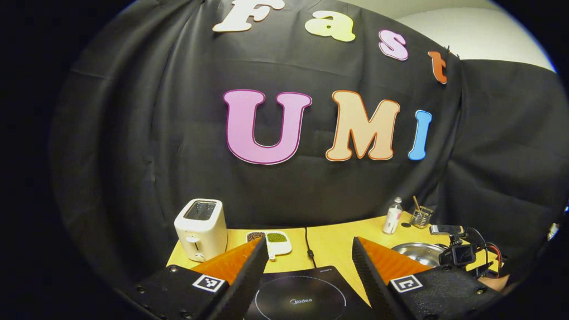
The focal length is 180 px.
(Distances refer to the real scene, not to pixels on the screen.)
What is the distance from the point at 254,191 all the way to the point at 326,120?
0.406 metres

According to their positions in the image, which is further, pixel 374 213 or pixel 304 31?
pixel 374 213

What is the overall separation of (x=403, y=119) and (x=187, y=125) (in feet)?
2.967

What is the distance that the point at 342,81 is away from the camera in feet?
1.954

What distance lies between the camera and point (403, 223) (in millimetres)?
669

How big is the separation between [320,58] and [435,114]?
72.3 centimetres

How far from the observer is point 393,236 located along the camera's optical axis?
0.578 meters

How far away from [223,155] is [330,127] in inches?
16.13

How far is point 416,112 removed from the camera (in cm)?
65.9

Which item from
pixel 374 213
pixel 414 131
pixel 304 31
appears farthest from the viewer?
pixel 374 213

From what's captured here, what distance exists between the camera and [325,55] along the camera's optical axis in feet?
1.854

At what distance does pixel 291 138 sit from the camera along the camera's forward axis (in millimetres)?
629

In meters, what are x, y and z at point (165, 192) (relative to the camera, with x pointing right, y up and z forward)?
(-0.495, -0.149, 0.603)

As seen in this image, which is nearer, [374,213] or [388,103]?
[388,103]

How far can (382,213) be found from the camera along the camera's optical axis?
0.790 metres

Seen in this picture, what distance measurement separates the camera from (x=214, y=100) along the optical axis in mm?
570

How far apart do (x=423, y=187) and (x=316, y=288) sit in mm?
886

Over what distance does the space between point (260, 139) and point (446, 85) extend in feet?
3.796

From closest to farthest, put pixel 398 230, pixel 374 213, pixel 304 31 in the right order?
pixel 304 31, pixel 398 230, pixel 374 213

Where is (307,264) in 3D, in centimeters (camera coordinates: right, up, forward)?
(5.8, -37.0, 46.6)

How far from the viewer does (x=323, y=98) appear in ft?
1.990

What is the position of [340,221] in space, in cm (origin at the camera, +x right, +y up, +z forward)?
(25.5, -33.2, 75.9)
